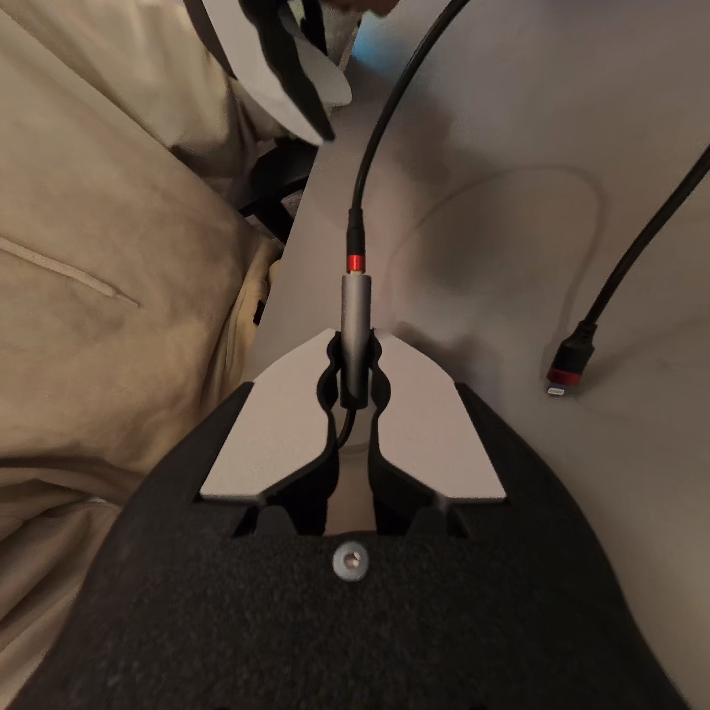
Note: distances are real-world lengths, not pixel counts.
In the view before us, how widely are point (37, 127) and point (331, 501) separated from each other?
0.357 meters

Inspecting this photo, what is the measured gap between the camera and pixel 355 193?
11.9 centimetres

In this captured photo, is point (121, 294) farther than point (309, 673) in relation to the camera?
Yes

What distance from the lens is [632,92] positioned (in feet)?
0.493

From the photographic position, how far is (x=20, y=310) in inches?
8.76

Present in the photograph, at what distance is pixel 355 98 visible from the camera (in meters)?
0.294

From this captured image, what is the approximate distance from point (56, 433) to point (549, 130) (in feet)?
1.364

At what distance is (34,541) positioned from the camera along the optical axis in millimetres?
234

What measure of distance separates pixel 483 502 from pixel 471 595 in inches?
0.79

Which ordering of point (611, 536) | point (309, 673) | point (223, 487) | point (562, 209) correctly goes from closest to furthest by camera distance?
1. point (309, 673)
2. point (223, 487)
3. point (611, 536)
4. point (562, 209)

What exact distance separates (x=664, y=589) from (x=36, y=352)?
379 millimetres

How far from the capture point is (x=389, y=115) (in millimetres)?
109

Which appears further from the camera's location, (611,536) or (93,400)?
(93,400)

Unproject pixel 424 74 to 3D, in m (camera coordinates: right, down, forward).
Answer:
(0.057, -0.232, 0.246)

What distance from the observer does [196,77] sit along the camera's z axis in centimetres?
31.1

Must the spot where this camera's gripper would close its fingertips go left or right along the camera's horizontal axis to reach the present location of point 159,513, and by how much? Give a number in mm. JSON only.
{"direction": "left", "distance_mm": 39}

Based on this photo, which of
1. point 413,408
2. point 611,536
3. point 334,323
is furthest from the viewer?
point 334,323

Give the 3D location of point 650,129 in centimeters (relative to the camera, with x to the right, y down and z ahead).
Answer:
(13.9, -10.6, 14.0)

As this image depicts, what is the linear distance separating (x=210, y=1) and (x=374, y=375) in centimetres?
16.8

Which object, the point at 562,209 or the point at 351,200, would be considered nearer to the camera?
the point at 562,209

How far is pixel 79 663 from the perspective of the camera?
4.1cm

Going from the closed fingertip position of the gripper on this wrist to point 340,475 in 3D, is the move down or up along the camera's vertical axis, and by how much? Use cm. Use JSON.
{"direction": "down", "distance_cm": 7.9}

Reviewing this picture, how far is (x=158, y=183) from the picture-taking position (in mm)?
305

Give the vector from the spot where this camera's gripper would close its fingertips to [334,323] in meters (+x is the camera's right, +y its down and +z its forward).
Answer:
(-0.014, -0.013, 0.070)

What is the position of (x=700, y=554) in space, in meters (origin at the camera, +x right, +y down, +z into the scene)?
(0.109, 0.063, 0.094)

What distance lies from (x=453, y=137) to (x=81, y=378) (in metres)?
0.351

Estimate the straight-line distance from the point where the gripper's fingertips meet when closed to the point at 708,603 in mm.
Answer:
147
